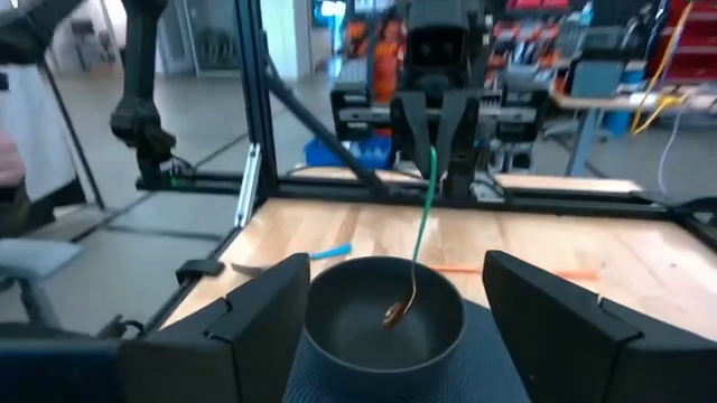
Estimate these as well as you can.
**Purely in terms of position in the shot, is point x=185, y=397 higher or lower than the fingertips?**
Point x=185, y=397 is lower in the shot.

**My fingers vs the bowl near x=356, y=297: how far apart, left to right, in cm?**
Looks like 1.4 centimeters to the left.

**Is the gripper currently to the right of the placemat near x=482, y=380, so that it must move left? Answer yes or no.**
No.

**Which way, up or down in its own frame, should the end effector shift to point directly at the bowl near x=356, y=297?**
To aim directly at the bowl near x=356, y=297, the end effector must shift, in its own frame, down.

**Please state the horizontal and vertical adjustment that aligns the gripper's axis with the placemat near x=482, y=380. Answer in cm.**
Move 10.6 centimeters to the right and 22.1 centimeters down.

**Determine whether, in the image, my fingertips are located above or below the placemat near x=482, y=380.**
In the image, the fingertips are above the placemat near x=482, y=380.

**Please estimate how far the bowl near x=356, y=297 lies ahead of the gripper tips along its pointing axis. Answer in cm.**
Around 23.6 centimeters to go.

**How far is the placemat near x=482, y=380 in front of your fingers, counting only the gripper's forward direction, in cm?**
16.6 centimeters or so.

